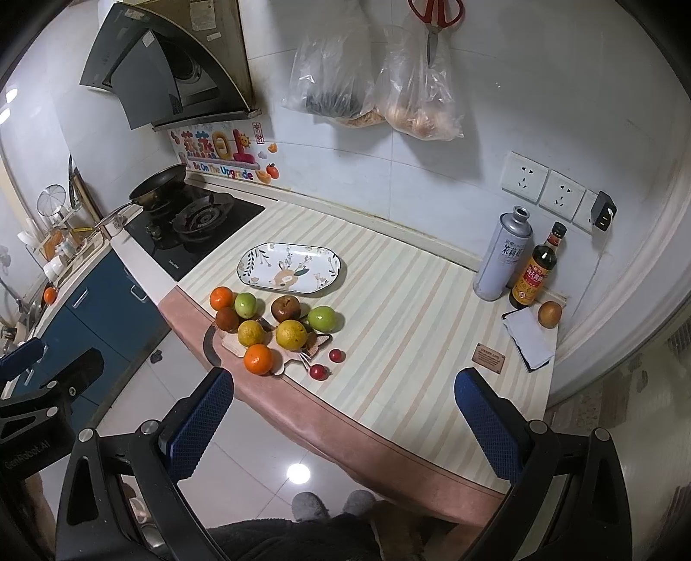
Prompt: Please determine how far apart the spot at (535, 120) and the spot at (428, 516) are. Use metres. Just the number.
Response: 0.77

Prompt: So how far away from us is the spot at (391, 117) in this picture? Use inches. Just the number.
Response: 15

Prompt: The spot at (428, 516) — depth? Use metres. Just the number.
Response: 0.36

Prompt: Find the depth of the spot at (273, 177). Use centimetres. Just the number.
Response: 86

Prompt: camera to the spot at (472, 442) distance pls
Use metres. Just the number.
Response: 0.40

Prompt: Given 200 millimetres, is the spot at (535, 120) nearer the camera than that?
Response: Nope.

